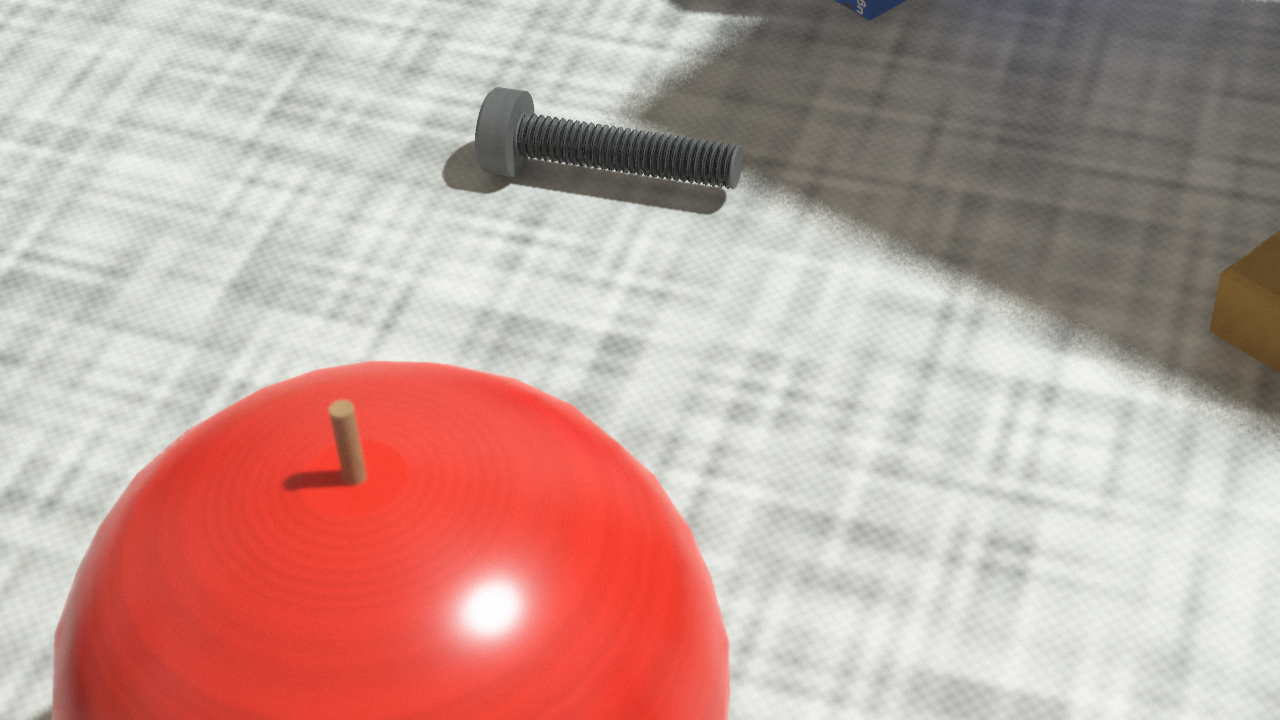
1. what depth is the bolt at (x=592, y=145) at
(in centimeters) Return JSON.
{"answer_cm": 36.3}
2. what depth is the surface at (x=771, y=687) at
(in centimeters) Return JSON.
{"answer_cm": 28.9}
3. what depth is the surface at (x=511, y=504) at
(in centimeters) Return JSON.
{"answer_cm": 22.0}
